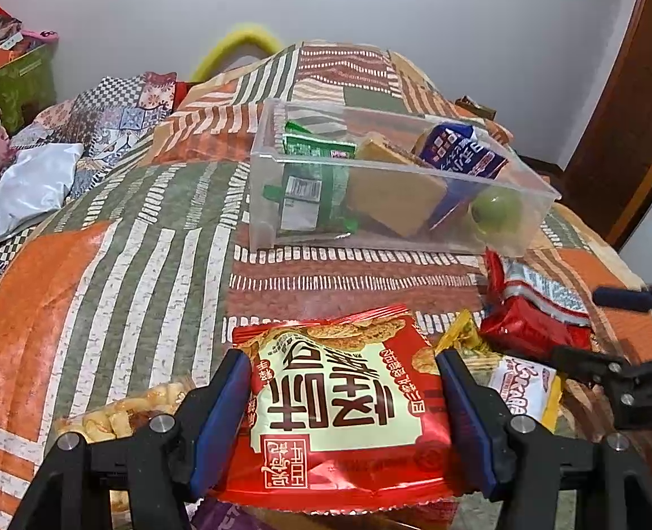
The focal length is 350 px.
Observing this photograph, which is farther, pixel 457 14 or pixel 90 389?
pixel 457 14

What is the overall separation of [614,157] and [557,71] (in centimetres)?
64.2

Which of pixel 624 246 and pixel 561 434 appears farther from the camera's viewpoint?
pixel 624 246

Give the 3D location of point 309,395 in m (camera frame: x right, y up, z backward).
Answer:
(-0.005, -0.039, -0.099)

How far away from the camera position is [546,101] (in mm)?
1679

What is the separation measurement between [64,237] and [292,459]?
27.0cm

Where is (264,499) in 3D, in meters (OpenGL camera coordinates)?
(-0.018, -0.064, -0.078)

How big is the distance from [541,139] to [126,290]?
247.3 cm

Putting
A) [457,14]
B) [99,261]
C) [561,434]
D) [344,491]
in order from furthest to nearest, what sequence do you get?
[457,14]
[99,261]
[561,434]
[344,491]

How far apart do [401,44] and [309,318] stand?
5.443ft

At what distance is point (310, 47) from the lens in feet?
2.134

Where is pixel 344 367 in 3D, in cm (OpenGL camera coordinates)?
(0.6, -3.3, -10.7)

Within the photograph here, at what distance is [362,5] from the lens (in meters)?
1.240

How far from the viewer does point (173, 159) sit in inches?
14.79

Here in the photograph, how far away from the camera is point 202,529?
3.98 inches

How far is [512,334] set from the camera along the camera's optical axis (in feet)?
0.595

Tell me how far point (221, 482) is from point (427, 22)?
181.6 centimetres

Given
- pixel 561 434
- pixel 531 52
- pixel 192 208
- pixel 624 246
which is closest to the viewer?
pixel 561 434

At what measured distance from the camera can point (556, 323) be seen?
0.626ft

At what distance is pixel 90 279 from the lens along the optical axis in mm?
198

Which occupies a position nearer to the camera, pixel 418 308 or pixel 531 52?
pixel 418 308

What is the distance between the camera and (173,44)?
1227 mm

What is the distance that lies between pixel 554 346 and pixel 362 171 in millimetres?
167
